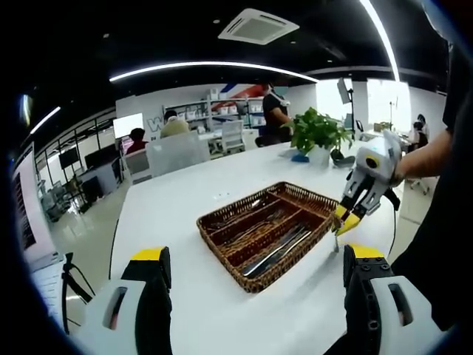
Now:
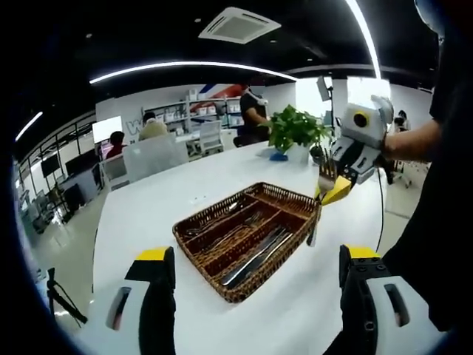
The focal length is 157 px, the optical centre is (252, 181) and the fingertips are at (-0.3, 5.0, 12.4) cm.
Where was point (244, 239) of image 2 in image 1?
[265, 234]
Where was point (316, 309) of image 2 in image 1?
[331, 303]
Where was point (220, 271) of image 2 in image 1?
[241, 262]
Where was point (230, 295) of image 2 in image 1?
[249, 284]
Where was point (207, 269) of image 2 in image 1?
[229, 260]
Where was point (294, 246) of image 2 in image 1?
[312, 243]
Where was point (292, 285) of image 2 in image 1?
[309, 279]
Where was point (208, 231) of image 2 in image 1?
[231, 225]
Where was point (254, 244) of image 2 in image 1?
[275, 239]
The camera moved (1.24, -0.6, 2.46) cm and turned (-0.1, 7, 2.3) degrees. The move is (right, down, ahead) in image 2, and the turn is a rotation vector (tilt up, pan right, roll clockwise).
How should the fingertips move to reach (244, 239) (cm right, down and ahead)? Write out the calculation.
In image 1: (265, 234)
Lens distortion: small
Corrected for the turn = (265, 234) rotated by (0.1, -7, -2.3) degrees = (248, 233)
Disparity in y = 233 - 239 = -6 px, too small to triangulate
Depth by eye ≈ 32.9 cm
Right of the camera ≈ -1.8 cm
Down from the camera ≈ 12.8 cm
Offset = (right, down, depth) - fingertips = (-1.8, 12.8, 32.9) - (-0.3, 5.0, 12.4) = (-1.5, 7.8, 20.5) cm
Between the fingers? no
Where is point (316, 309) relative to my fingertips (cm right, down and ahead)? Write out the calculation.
In image 1: (331, 303)
Lens distortion: too large to triangulate
Depth by eye ≈ 19.0 cm
Right of the camera ≈ 11.4 cm
Down from the camera ≈ 22.6 cm
Offset = (right, down, depth) - fingertips = (11.4, 22.6, 19.0) - (-0.3, 5.0, 12.4) = (11.7, 17.6, 6.6) cm
Between the fingers? no
